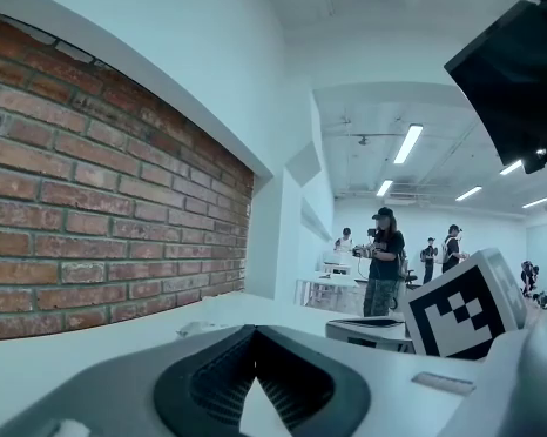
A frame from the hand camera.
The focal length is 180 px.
Operator: Is it the spot at pixel column 402, row 146 or the spot at pixel column 96, row 261 that's farther from the camera? Answer in a sentence.
Robot: Of the spot at pixel column 402, row 146 and the spot at pixel column 96, row 261, the camera is farther from the spot at pixel column 402, row 146.
Operator: If I'm looking through this camera, how far away is the spot at pixel column 279, row 121, in inches? Answer in a sentence.
Robot: The spot at pixel column 279, row 121 appears at a camera distance of 41.0 inches.
Operator: Would you say the spot at pixel column 288, row 317 is behind the spot at pixel column 342, row 120, depth-wise, from the camera's view?
Robot: no
Operator: Range to the spot at pixel column 383, row 201, in inches? Answer in a sentence.
Robot: From the viewpoint of this photo, the spot at pixel column 383, row 201 is 164.0 inches away.
Operator: I'd like the distance from the camera to the spot at pixel column 168, row 336. (Unit: inches) Answer in a sentence.
Robot: Relative to the camera, the spot at pixel column 168, row 336 sits at a depth of 12.5 inches.
